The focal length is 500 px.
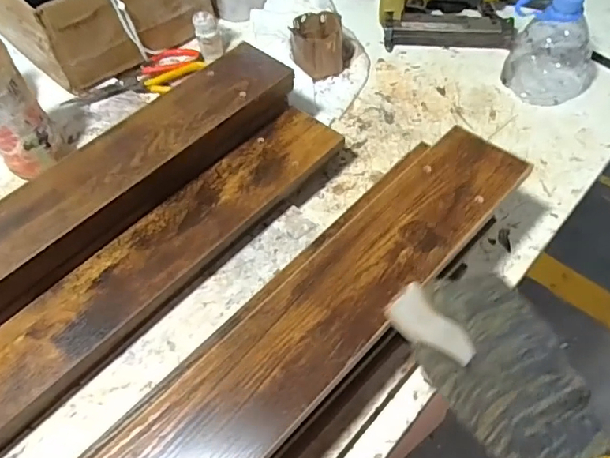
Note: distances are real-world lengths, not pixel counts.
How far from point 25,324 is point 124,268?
10.0cm

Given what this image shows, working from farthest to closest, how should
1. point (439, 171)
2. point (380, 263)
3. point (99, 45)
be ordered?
point (99, 45) → point (439, 171) → point (380, 263)

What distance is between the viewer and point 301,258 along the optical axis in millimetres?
434

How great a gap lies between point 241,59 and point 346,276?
12.63 inches

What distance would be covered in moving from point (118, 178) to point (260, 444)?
29.4 cm

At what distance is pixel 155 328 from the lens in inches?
19.43

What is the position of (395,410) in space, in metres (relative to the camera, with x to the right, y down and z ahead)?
(0.081, 0.162, 0.444)

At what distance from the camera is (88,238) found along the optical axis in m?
0.49

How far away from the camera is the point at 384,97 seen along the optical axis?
67.8 cm

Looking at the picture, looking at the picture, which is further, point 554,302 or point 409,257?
point 554,302

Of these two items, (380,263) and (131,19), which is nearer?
(380,263)

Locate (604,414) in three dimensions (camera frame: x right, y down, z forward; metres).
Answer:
(0.876, 0.544, 1.435)

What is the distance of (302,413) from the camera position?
0.35m

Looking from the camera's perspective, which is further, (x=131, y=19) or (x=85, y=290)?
(x=131, y=19)

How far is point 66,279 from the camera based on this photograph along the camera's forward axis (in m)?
0.49

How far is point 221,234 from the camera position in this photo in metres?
0.51

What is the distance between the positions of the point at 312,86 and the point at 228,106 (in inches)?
6.81

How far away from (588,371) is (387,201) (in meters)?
1.33

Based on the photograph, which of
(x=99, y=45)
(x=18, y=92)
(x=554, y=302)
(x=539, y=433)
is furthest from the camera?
(x=554, y=302)

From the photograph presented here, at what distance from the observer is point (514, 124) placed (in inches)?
24.78

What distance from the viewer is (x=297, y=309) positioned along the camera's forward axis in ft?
1.30

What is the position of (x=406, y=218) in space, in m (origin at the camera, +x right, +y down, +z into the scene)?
(0.088, -0.009, 0.435)

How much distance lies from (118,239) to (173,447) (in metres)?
0.24
